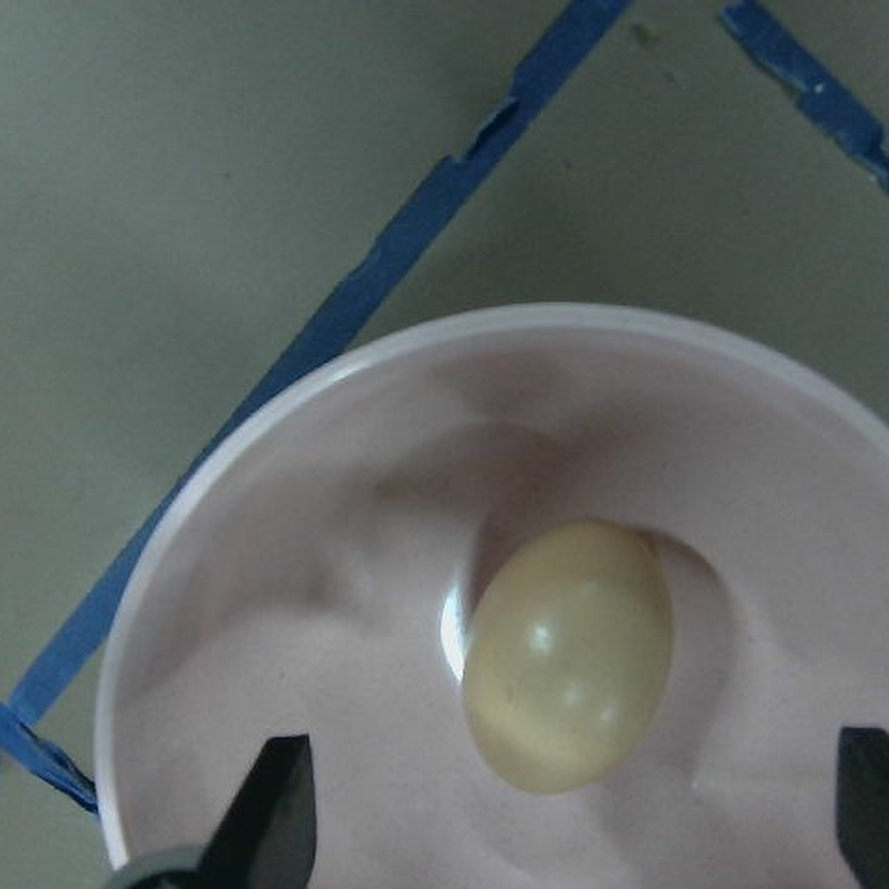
need to line the fingers up with the bowl located at (308, 578), which way, left or right?
Answer:
left
I need the distance from the fingertips to the egg located at (567, 658). Roughly is fine.
Answer:
0.02 meters
Which vertical way does the arm shift, in its camera's picture, to aim straight at the bowl located at (308, 578)?
Answer:
up
how much further does the gripper need to advance to be level with the bowl located at (308, 578)
Roughly is fine.
Answer:
0.02 meters
